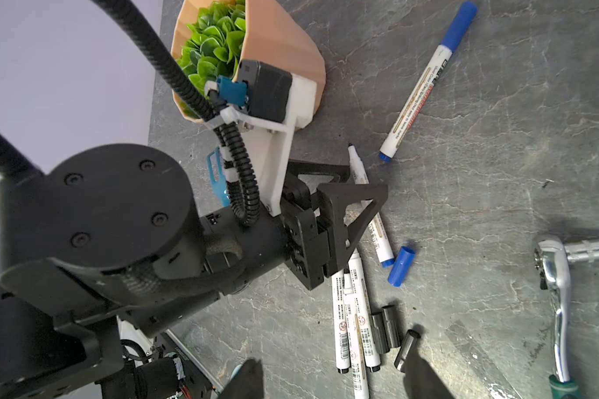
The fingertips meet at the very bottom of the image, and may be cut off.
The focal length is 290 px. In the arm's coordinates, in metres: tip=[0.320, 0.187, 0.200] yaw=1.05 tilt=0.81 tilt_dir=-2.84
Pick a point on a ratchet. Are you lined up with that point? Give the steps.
Ratchet: pixel (559, 300)
Where the gripper would land if lowered straight down: (469, 282)
Error right in the picture ≈ 0.059 m
Error up in the picture ≈ -0.002 m
Picture right, in the arm's axes = (cos(yaw), sin(yaw)) = (cos(1.05), sin(1.05)) = (0.498, 0.867)
Picture up, in the arm's axes = (-sin(yaw), cos(yaw)) = (-0.867, 0.498)
Move = error right × picture right + error up × picture up = 0.059 × (0.498, 0.867) + (-0.002) × (-0.867, 0.498) = (0.031, 0.050) m
Target = tip + move = (0.320, 0.187) + (0.031, 0.050) = (0.351, 0.237) m
Distance to move = √(0.031² + 0.050²) = 0.059 m
Lined up (within 0.02 m)? 0.059 ≥ 0.02, so no
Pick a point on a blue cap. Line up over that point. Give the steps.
Blue cap: pixel (401, 265)
Where the gripper would land if lowered straight down: (469, 282)
Error right in the picture ≈ -0.057 m
Error up in the picture ≈ 0.009 m
Picture right, in the arm's axes = (cos(yaw), sin(yaw)) = (cos(1.05), sin(1.05)) = (0.498, 0.867)
Picture up, in the arm's axes = (-sin(yaw), cos(yaw)) = (-0.867, 0.498)
Move = error right × picture right + error up × picture up = -0.057 × (0.498, 0.867) + 0.009 × (-0.867, 0.498) = (-0.036, -0.045) m
Target = tip + move = (0.320, 0.187) + (-0.036, -0.045) = (0.284, 0.142) m
Distance to move = √((-0.036)² + (-0.045)²) = 0.058 m
Lined up before the move (within 0.02 m)? 0.058 ≥ 0.02, so no
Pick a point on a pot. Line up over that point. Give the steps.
Pot: pixel (273, 31)
Where the gripper would land if lowered straight down: (469, 282)
Error right in the picture ≈ -0.135 m
Error up in the picture ≈ 0.204 m
Picture right, in the arm's axes = (cos(yaw), sin(yaw)) = (cos(1.05), sin(1.05)) = (0.498, 0.867)
Picture up, in the arm's axes = (-sin(yaw), cos(yaw)) = (-0.867, 0.498)
Move = error right × picture right + error up × picture up = -0.135 × (0.498, 0.867) + 0.204 × (-0.867, 0.498) = (-0.244, -0.015) m
Target = tip + move = (0.320, 0.187) + (-0.244, -0.015) = (0.076, 0.172) m
Distance to move = √((-0.244)² + (-0.015)²) = 0.244 m
Lined up before the move (within 0.02 m)? 0.244 ≥ 0.02, so no
